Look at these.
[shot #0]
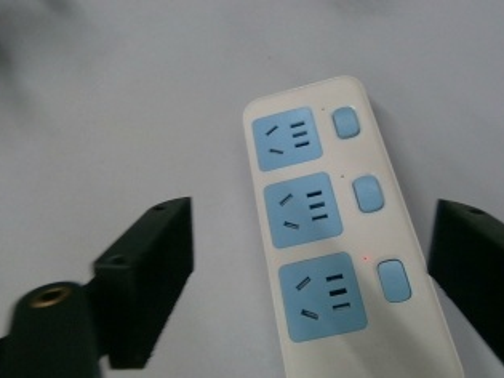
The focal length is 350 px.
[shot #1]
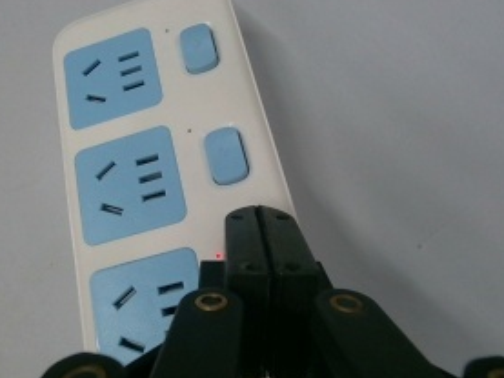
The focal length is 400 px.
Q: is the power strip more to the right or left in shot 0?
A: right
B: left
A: A
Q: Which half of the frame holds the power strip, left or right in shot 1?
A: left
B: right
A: A
